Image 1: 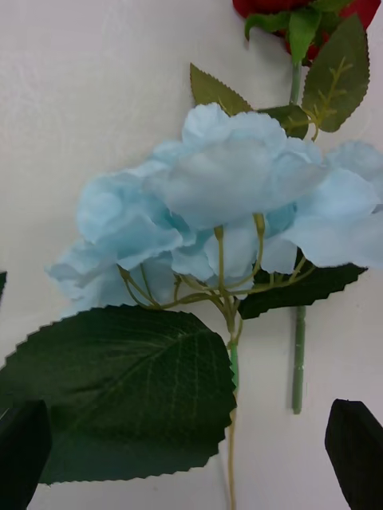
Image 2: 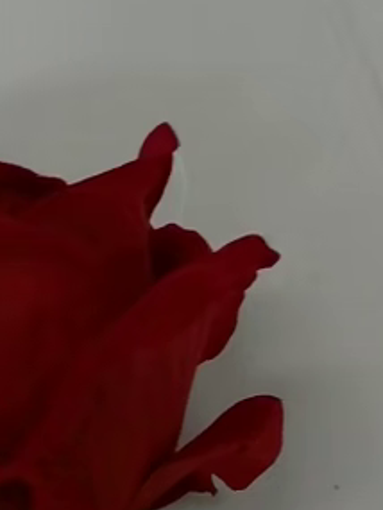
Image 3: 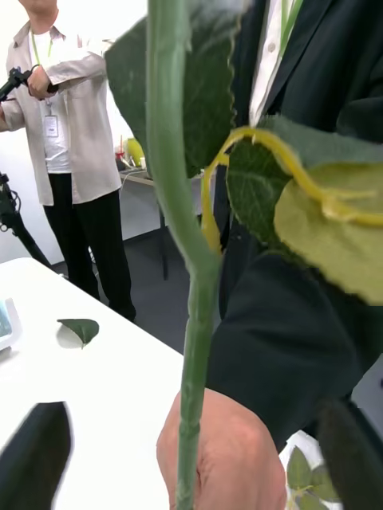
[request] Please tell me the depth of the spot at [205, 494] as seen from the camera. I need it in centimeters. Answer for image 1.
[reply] 20.3
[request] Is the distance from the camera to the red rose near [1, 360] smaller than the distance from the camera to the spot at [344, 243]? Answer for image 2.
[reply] Yes
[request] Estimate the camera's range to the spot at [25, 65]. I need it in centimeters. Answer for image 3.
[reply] 120.1
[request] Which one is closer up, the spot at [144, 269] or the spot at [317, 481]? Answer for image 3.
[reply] spot at [317, 481]
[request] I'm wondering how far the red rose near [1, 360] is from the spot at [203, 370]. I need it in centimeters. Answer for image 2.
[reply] 7.6
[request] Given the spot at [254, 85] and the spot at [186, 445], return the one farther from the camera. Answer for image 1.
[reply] spot at [254, 85]
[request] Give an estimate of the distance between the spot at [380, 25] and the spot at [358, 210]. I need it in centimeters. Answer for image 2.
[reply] 5.1
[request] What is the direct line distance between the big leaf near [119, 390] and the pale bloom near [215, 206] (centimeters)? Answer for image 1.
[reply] 7.9
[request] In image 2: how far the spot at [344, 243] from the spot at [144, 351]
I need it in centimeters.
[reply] 9.2
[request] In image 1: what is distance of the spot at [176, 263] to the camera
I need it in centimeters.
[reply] 12.7
